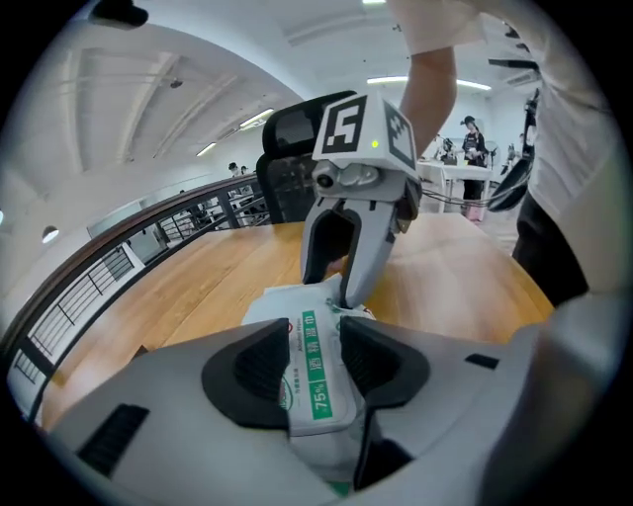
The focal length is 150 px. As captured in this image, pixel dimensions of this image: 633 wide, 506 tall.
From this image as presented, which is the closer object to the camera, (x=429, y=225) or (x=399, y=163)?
(x=399, y=163)

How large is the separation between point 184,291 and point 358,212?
1.227 ft

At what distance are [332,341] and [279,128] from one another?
1.935 ft

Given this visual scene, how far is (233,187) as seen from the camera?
0.96m

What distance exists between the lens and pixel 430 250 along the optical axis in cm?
22.6

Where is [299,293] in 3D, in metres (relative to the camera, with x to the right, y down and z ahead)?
(-0.016, 0.044, 0.144)

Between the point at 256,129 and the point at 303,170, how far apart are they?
5935 mm

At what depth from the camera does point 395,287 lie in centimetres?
18.2

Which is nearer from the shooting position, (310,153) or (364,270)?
(364,270)

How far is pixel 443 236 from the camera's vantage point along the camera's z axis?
252 mm

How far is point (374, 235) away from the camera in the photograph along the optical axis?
115 millimetres

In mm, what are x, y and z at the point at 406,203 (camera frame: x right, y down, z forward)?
(84, -42, 123)

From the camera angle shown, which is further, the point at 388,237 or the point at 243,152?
the point at 243,152

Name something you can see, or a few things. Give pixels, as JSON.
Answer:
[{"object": "green-striped lid", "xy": [315, 366]}]

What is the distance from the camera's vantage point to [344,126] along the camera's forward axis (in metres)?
0.11

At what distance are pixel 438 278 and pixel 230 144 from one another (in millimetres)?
6837

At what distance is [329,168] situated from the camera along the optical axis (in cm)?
13.3

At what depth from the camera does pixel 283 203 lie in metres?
0.57
